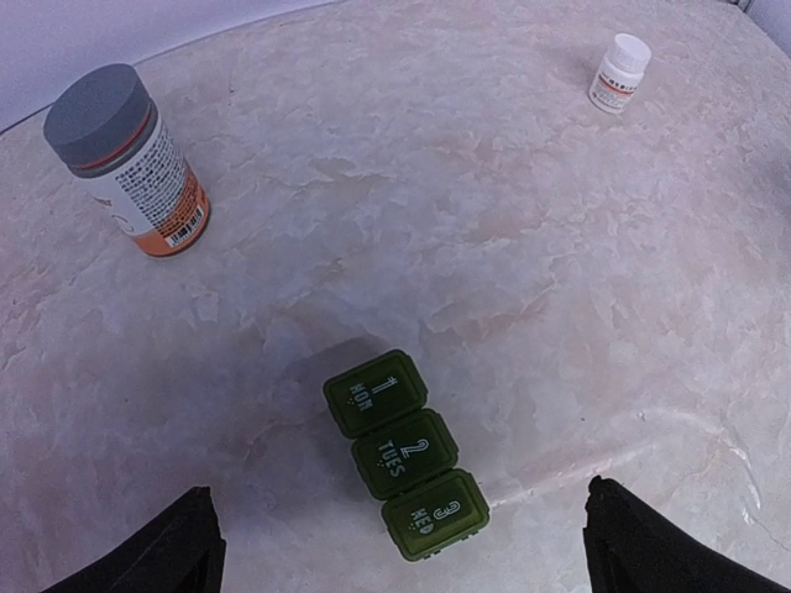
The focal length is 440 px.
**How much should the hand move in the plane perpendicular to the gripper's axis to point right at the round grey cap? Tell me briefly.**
Approximately 126 mm to the left and 94 mm up.

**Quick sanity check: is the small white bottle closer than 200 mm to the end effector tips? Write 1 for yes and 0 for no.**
0

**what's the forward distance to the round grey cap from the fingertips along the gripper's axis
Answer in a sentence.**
That'd be 102 mm.

